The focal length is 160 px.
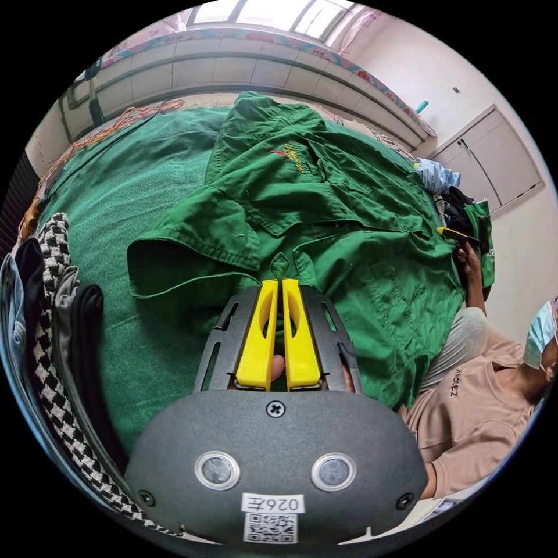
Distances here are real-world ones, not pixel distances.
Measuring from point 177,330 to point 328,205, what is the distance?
309mm

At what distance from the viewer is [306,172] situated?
29.6cm

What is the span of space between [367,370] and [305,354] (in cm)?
21.1

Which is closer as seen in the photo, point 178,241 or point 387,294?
point 178,241

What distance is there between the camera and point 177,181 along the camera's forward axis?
0.747 feet

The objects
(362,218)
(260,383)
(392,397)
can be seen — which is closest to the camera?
(260,383)

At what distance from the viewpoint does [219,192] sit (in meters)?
0.204

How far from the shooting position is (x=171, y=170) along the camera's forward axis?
0.759ft

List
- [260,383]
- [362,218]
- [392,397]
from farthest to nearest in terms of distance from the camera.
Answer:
[362,218]
[392,397]
[260,383]

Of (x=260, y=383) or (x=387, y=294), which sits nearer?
(x=260, y=383)

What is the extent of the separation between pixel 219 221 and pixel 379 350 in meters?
0.305

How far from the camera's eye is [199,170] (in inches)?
9.68

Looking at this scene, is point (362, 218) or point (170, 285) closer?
point (170, 285)

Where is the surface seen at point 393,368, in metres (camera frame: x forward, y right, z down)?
(0.219, 0.194, 0.145)

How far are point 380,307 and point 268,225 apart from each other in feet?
0.808

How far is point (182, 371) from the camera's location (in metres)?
0.177

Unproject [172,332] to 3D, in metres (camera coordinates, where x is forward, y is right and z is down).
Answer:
(0.187, -0.146, 0.065)

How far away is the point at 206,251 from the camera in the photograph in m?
0.196

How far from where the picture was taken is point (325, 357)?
0.226ft

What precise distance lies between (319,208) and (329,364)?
0.263 meters

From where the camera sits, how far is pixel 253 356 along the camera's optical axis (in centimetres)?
7.0

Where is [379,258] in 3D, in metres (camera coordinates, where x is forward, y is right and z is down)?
(0.293, 0.201, -0.052)
